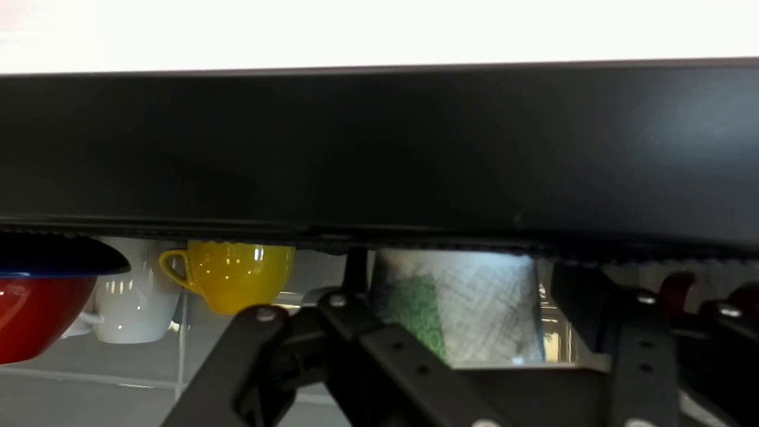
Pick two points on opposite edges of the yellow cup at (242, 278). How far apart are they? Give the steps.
Actual size ~ 10.9 cm
Endpoints: (164, 274), (287, 281)
Size in the image = sqrt((287 - 164)**2 + (281 - 274)**2) = 123 px
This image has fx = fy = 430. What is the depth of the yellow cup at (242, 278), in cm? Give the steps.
Distance from the camera = focal length * actual size / size in the image = 430 * 10.9 / 123 = 38.1 cm
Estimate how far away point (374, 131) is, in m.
0.13
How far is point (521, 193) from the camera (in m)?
0.12
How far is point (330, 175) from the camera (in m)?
0.13
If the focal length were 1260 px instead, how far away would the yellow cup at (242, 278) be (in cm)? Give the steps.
Distance from the camera = focal length * actual size / size in the image = 1260 * 10.9 / 123 = 111.7 cm
